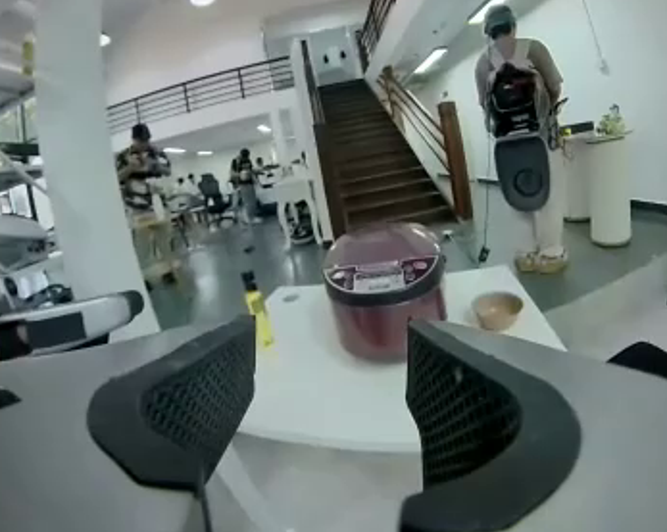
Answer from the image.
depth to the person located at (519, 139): 131 cm.
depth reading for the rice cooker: 50 cm.
